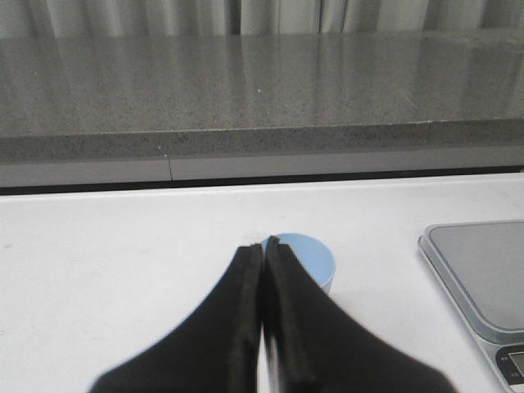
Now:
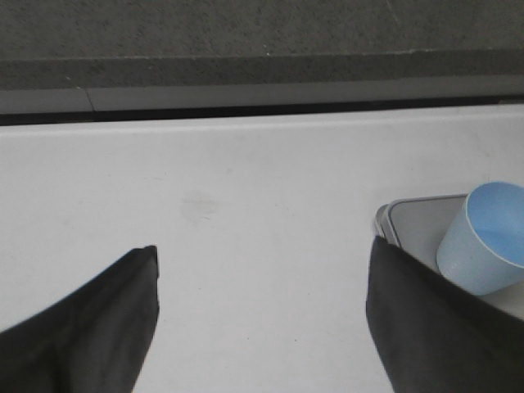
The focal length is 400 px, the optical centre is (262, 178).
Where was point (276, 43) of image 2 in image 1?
[318, 120]
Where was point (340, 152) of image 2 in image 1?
[379, 205]
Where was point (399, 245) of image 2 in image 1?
[442, 256]
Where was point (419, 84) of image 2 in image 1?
[442, 154]
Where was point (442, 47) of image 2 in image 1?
[455, 118]
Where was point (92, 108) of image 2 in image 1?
[172, 176]
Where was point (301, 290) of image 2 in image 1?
[355, 302]
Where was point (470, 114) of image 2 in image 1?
[494, 180]
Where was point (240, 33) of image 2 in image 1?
[290, 115]
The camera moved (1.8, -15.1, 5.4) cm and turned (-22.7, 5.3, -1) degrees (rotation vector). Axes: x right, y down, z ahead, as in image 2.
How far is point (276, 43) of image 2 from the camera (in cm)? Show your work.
Same point in image 1: (318, 120)
Lens distortion: small
Without the rotation = (318, 120) rotated by (22.7, -5.3, 1) degrees = (288, -60)
Parallax in y = -60 - 43 = -103 px
Pixels from centre = -60 - 178 = -238 px
Depth = (focal length * move down - pixels from centre * move ahead) / parallax = (400 * (-15.1) - (-238) * 5.4) / (-103) = (-6040 - (-1285.2)) / (-103) = -4754.8 / (-103) = 46.2 cm
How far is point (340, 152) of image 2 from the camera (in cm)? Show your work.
Same point in image 1: (379, 205)
Lens distortion: small
Without the rotation = (379, 205) rotated by (22.7, -5.3, 1) degrees = (345, 45)
Parallax in y = 45 - 152 = -107 px
Pixels from centre = 45 - 178 = -133 px
Depth = (focal length * move down - pixels from centre * move ahead) / parallax = (400 * (-15.1) - (-133) * 5.4) / (-107) = (-6040 - (-718.2)) / (-107) = -5321.8 / (-107) = 49.7 cm
